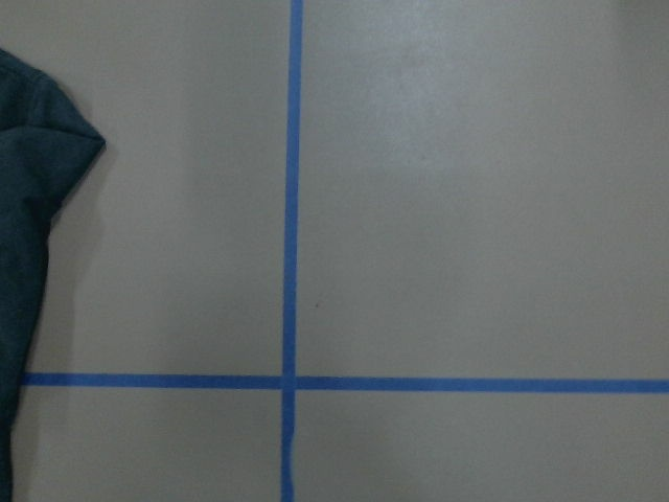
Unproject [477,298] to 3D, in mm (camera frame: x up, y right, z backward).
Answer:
(-36, 104, -356)

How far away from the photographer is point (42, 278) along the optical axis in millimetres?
371

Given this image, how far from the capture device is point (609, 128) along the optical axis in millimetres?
364

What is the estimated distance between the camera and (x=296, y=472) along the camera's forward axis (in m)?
0.350

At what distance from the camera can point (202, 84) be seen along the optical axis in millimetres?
384

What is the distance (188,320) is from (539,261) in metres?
0.266

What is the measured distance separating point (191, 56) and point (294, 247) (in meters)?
0.175

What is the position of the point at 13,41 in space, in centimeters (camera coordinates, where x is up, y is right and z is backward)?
(17.3, -26.9, -40.0)

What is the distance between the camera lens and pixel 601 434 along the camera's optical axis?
0.343m

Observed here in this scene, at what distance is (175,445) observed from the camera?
356mm

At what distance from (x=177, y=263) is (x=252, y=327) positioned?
0.077m

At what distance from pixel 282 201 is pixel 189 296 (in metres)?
0.101

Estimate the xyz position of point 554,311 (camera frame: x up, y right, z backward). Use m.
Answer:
(-0.045, 0.159, -0.352)

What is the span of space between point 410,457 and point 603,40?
0.347 metres

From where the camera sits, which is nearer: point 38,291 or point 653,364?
point 653,364

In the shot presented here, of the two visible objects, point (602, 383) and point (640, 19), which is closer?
point (602, 383)

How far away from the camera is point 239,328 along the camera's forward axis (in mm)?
362

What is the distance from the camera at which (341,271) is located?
1.191 ft

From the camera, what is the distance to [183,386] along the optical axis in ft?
1.182

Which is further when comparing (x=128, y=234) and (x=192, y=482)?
(x=128, y=234)

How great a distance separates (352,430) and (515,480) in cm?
12.0
